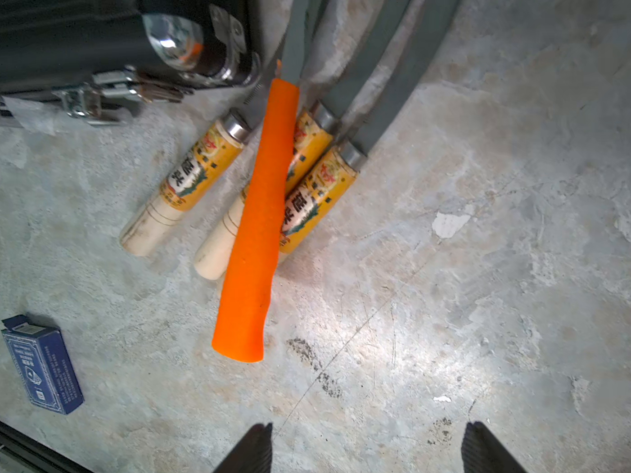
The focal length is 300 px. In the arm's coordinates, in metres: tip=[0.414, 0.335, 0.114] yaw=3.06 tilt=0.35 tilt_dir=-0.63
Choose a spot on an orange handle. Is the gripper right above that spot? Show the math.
Orange handle: pixel (237, 340)
Going straight down, the gripper lands at: (412, 303)
Offset right in the picture ~ -0.092 m
Offset up in the picture ~ -0.012 m
Picture right, in the arm's axes = (cos(yaw), sin(yaw)) = (cos(3.06), sin(3.06)) = (-0.997, 0.082)
Picture up, in the arm's axes = (-sin(yaw), cos(yaw)) = (-0.082, -0.997)
Move = offset right * picture right + offset up * picture up = -0.092 * (-0.997, 0.082) + (-0.012) * (-0.082, -0.997) = (0.093, 0.004) m
Target = tip + move = (0.414, 0.335) + (0.093, 0.004) = (0.507, 0.339) m
Distance to move = sqrt(0.093**2 + 0.004**2) = 0.093 m
Lined up (within 0.02 m)? 0.093 >= 0.02, so no
